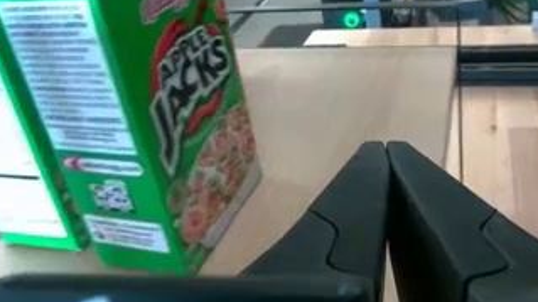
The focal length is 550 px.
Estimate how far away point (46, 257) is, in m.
0.235
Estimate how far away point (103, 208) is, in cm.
20.5
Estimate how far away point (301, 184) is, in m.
0.263
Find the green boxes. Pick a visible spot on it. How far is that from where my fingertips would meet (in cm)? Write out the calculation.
Where the fingertips would meet: at (391, 170), depth ≈ 11.0 cm
Green boxes: at (118, 103), depth ≈ 17.8 cm
Ahead = object depth - fingertip depth = 17.8 - 11.0 = 6.8 cm
Right of the fingertips ≈ -8.3 cm
Down from the fingertips ≈ -1.0 cm
Distance = sqrt(ahead^2 + right^2 + down^2) = sqrt(6.8^2 + (-8.3)^2 + (-1.0)^2) = 10.8 cm
